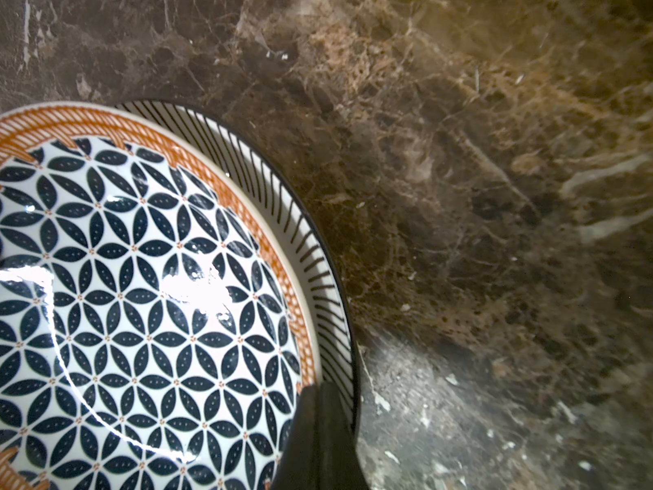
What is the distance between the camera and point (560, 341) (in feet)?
0.343

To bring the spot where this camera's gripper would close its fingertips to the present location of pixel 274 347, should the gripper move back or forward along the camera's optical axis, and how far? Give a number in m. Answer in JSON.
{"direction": "forward", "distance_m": 0.034}

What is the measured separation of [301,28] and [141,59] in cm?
10.4

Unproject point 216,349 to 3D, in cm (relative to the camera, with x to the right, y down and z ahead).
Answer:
(-5.6, 5.0, 14.0)

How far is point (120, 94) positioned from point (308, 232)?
165 millimetres

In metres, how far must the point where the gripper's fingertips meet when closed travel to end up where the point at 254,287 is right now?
0.054

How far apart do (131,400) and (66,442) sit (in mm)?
43

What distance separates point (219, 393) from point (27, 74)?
0.256 meters

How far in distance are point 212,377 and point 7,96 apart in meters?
0.266

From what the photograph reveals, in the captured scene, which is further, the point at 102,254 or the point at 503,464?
the point at 102,254

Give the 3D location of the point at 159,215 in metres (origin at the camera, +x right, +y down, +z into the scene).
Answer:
(-0.081, -0.013, 0.131)

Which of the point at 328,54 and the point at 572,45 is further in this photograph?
the point at 328,54

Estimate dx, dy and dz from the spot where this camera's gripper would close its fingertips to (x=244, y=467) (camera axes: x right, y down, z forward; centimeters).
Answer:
(-3.7, 5.3, 4.0)

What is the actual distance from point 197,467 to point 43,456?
8.6 centimetres

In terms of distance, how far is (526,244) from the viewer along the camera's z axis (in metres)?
0.105

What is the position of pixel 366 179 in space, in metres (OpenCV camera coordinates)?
(0.017, -0.027, 0.121)

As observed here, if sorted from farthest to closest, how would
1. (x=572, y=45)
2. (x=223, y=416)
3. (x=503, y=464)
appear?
(x=223, y=416) → (x=503, y=464) → (x=572, y=45)

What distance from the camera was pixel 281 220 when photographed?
95 mm

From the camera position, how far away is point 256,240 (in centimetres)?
11.3

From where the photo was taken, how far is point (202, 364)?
142 mm

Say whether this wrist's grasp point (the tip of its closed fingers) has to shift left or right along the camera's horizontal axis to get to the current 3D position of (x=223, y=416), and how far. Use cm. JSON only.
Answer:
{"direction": "left", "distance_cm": 5.0}

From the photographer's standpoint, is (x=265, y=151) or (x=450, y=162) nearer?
(x=450, y=162)

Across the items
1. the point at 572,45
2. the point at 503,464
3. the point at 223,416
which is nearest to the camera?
the point at 572,45

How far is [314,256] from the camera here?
0.092m

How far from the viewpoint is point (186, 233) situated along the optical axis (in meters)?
0.131

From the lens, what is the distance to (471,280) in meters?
0.112

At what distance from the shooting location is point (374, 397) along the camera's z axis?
132mm
